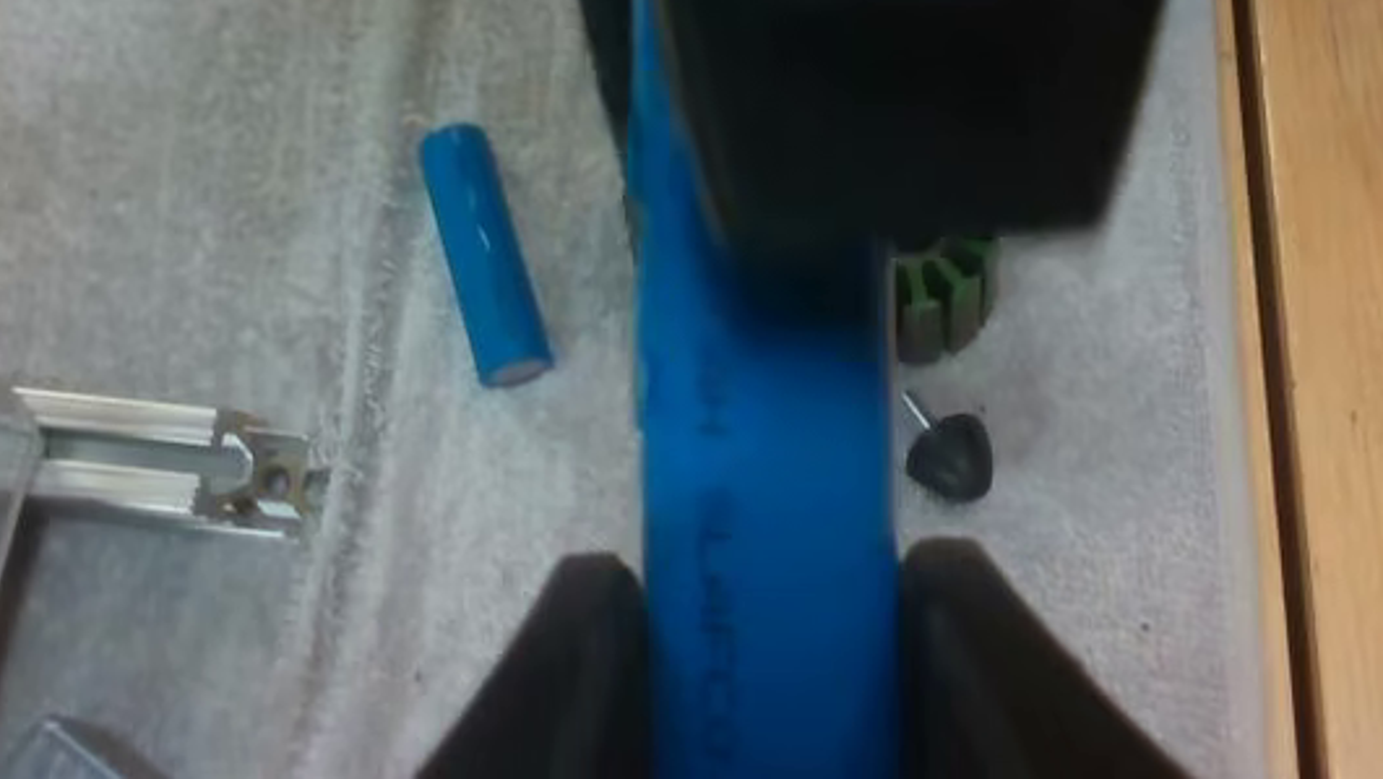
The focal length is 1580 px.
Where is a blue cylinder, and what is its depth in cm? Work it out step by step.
Location: (457, 165)
Endpoints: (448, 125), (519, 381)
Apparent size = sqrt((519 - 448)^2 + (381 - 125)^2) = 266 px
Physical size ≈ 6.7 cm
Depth = focal length * physical size / apparent size = 1580 * 6.7 / 266 = 39.8 cm
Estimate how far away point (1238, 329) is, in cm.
36.3
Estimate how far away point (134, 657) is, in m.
0.364
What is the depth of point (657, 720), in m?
0.092
